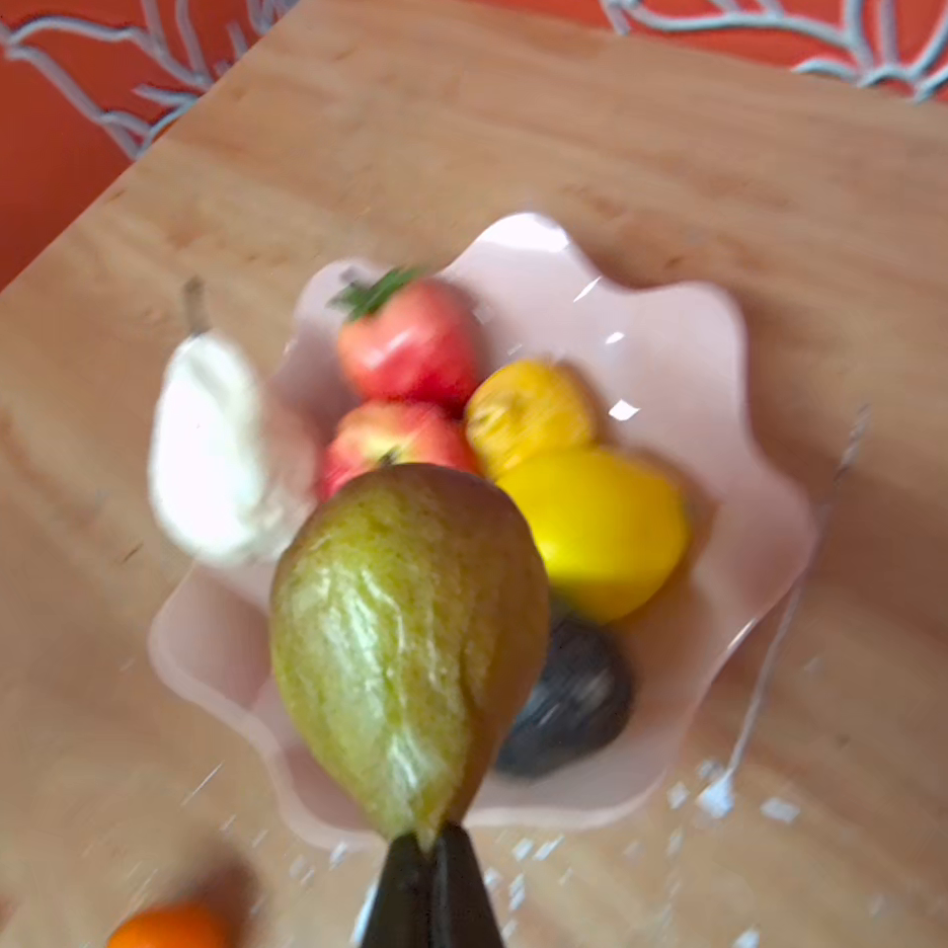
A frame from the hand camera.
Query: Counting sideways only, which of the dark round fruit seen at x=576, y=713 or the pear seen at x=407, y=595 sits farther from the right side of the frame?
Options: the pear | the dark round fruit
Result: the pear
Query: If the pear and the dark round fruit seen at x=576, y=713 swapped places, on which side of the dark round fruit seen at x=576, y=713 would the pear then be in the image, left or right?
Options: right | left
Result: right
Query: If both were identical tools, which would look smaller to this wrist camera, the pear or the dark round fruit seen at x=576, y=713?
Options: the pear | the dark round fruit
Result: the dark round fruit
